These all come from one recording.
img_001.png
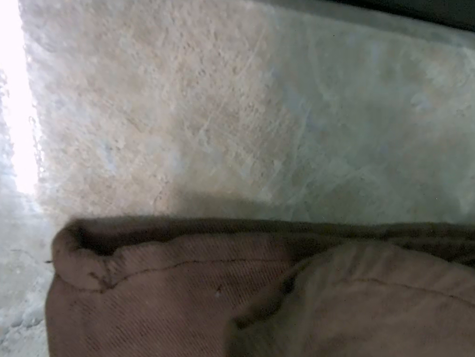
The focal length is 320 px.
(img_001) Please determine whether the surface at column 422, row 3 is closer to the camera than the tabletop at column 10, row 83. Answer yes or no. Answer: no
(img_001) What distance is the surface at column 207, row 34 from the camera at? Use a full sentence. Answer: The picture puts the surface at column 207, row 34 at a depth of 9.3 centimetres.
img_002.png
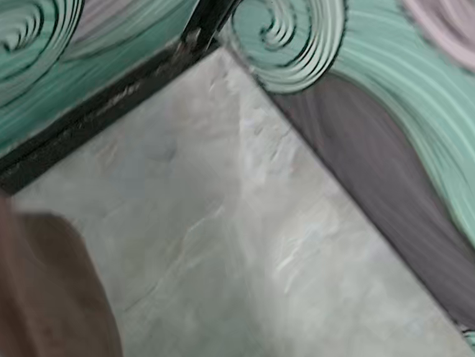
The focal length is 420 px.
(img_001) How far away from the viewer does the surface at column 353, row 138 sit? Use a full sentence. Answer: Measured from the camera, the surface at column 353, row 138 is 11.6 centimetres away.
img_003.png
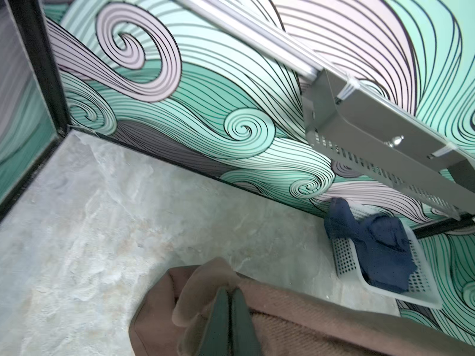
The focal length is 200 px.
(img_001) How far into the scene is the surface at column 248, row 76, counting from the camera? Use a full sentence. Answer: Looking through the camera, the surface at column 248, row 76 is about 10.0 centimetres away.
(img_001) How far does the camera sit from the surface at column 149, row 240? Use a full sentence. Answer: Along the camera's viewing axis, the surface at column 149, row 240 is 11.5 centimetres out.
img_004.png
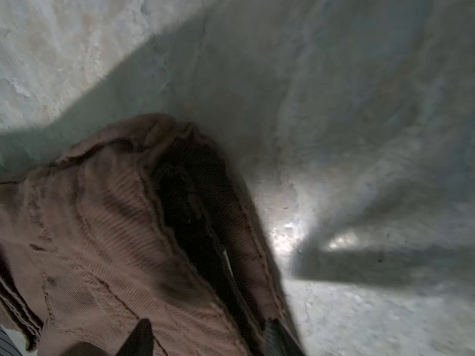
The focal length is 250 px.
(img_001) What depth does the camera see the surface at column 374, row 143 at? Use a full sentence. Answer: The range from the camera to the surface at column 374, row 143 is 11.8 centimetres.
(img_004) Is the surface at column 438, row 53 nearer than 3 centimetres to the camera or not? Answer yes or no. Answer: no
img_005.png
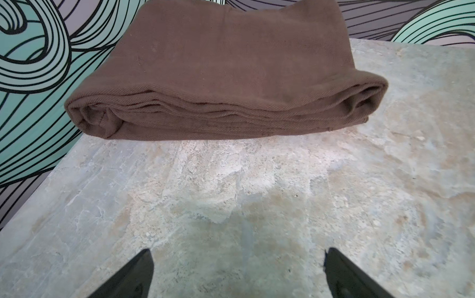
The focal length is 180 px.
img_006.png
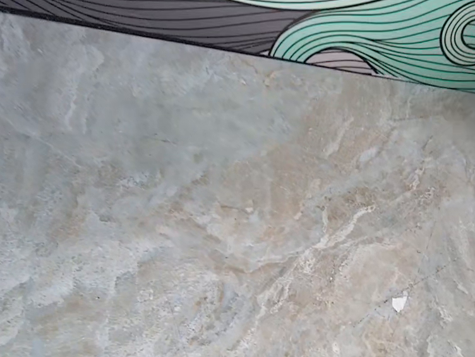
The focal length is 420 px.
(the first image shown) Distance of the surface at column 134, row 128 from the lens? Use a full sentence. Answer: From the lens, the surface at column 134, row 128 is about 9.9 centimetres away.
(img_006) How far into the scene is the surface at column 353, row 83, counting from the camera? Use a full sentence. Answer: The distance between the camera and the surface at column 353, row 83 comes out to 57.9 centimetres.
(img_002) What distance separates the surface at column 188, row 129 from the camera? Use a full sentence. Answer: The surface at column 188, row 129 appears at a camera distance of 42.3 centimetres.
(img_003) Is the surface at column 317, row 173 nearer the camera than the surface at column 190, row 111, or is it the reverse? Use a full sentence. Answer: For the surface at column 317, row 173 versus the surface at column 190, row 111, closer to the camera is the surface at column 190, row 111.
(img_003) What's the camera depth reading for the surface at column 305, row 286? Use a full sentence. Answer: The picture puts the surface at column 305, row 286 at a depth of 58.3 centimetres.
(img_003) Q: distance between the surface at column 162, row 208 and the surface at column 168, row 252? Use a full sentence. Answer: The estimated distance from the surface at column 168, row 252 to the surface at column 162, row 208 is 10.5 centimetres.
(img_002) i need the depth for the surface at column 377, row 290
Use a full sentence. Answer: Judging by eye, the surface at column 377, row 290 is 47.0 centimetres from the camera.
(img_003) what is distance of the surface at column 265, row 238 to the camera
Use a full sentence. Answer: The surface at column 265, row 238 is at a depth of 60.2 centimetres.
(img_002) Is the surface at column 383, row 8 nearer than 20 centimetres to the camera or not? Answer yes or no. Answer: no
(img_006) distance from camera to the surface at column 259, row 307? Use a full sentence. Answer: The estimated depth of the surface at column 259, row 307 from the camera is 42.0 centimetres.
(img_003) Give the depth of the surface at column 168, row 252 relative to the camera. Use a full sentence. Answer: From where the picture was taken, the surface at column 168, row 252 is about 46.1 centimetres away.
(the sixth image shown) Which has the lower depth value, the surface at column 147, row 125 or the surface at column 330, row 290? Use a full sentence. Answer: Of the surface at column 147, row 125 and the surface at column 330, row 290, the shallower in depth is the surface at column 330, row 290.
